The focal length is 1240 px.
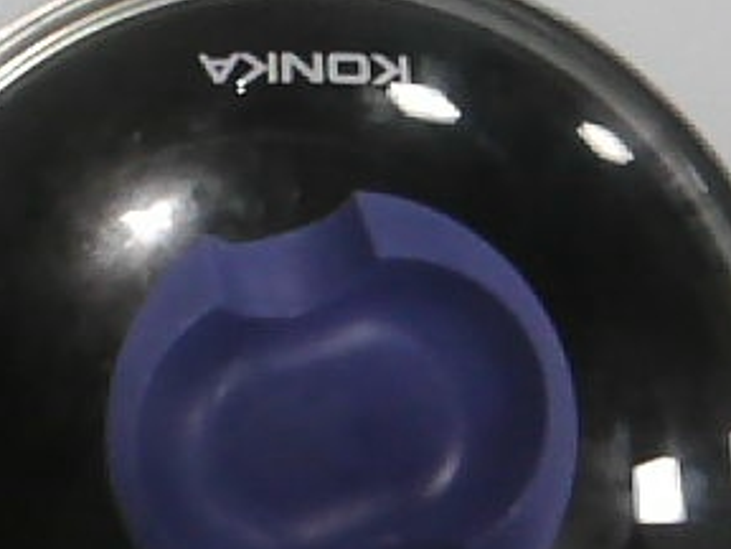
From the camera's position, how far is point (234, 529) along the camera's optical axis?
159 mm

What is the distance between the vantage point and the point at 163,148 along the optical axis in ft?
0.68

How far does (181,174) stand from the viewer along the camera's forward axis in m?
0.20

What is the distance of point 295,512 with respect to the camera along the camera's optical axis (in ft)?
0.53

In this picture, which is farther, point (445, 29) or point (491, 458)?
point (445, 29)

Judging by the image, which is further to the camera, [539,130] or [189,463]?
[539,130]

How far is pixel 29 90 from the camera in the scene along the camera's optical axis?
0.21m

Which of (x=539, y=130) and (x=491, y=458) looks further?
(x=539, y=130)

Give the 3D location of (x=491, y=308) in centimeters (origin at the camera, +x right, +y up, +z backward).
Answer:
(1.7, -0.5, -16.6)

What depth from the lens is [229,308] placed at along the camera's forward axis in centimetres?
16.3

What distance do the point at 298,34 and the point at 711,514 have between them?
0.11 m

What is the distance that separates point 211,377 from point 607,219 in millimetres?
87

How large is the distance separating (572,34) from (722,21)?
0.11m

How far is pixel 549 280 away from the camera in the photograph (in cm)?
21.4

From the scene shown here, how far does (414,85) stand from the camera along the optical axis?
0.21m

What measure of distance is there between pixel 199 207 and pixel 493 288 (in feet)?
0.20

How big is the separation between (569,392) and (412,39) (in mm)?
78

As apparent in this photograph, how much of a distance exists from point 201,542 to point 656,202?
4.18 inches

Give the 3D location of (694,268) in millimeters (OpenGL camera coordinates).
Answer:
(56, 1, -221)

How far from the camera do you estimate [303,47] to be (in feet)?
0.70

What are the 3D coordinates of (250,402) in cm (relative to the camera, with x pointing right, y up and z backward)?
(-1.5, -1.7, -16.3)
